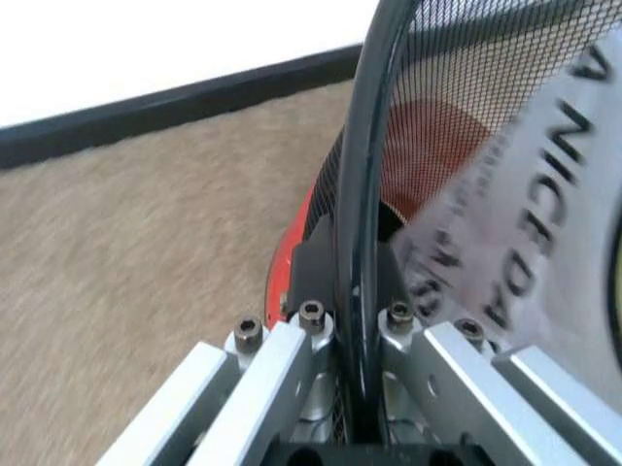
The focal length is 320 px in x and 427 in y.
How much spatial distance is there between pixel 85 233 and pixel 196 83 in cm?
17.6

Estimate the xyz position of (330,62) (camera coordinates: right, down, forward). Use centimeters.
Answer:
(2.6, -16.8, 40.7)

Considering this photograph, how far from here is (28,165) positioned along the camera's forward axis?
1.114ft

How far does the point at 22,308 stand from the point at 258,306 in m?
0.239

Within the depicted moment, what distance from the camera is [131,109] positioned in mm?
340

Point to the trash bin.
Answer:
[362,194]

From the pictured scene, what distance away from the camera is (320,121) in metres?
0.438

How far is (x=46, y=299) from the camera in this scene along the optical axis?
32.3cm

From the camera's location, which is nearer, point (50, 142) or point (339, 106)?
point (50, 142)

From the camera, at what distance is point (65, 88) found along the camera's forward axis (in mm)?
307

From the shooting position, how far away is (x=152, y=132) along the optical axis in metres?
0.379

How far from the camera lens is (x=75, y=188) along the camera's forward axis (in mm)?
348

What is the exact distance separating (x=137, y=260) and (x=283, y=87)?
23.7 centimetres

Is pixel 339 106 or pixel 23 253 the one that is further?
pixel 339 106

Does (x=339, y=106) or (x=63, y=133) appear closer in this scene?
(x=63, y=133)

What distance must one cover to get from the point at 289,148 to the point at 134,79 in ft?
0.610

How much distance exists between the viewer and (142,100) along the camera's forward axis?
34.0 cm

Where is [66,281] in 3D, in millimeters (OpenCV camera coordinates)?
(-260, 37, 331)
